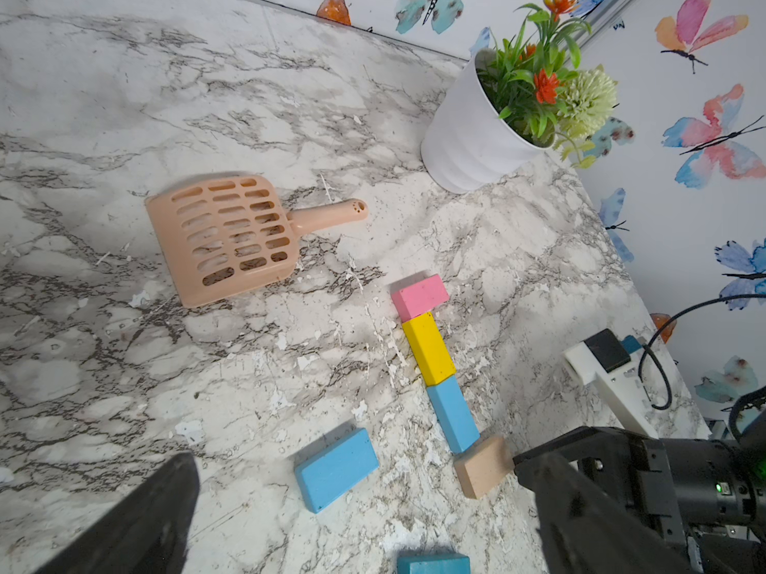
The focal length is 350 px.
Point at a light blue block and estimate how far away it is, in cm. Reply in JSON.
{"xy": [333, 469], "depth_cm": 24.9}
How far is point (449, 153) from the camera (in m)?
0.412
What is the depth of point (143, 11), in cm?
32.2
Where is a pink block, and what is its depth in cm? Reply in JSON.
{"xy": [426, 294], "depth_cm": 35.3}
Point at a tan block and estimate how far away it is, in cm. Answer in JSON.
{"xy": [484, 465], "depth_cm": 30.9}
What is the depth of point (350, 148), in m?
0.394
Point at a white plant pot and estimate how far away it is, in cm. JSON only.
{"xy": [474, 148], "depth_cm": 38.7}
